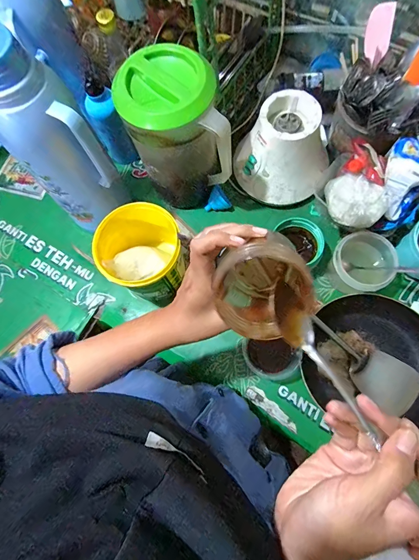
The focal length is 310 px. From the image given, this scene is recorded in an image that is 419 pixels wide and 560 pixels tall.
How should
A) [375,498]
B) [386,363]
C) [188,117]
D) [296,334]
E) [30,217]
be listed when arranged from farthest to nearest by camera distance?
[30,217] → [386,363] → [188,117] → [296,334] → [375,498]

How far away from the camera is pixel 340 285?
0.606 metres

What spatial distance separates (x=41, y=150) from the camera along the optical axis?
1.452 feet

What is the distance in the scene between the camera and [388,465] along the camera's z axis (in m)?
0.197

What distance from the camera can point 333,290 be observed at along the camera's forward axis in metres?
0.606

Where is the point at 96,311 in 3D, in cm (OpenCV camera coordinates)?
(-23.0, 6.4, 62.1)

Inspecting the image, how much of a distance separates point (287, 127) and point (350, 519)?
55.6 cm

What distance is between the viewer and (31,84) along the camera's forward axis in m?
0.376

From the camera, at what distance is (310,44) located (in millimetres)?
651

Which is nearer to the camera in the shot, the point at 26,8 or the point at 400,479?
the point at 400,479

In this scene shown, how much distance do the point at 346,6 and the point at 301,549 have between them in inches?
31.99

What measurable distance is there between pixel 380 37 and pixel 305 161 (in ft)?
0.738

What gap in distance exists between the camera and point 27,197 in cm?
71.0

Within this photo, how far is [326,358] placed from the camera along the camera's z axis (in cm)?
56.1

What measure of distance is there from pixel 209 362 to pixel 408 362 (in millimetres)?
354

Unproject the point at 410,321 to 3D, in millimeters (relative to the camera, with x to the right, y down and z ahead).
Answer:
(366, 76, 557)

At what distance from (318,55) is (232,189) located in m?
0.346

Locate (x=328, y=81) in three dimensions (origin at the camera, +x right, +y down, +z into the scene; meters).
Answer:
(0.242, -0.404, 0.623)

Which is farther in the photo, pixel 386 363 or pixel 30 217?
pixel 30 217

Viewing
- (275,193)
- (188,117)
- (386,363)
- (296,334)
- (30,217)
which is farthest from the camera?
(30,217)

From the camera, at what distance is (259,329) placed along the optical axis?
0.292 metres

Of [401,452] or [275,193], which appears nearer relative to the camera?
[401,452]

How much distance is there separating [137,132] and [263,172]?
0.845 ft
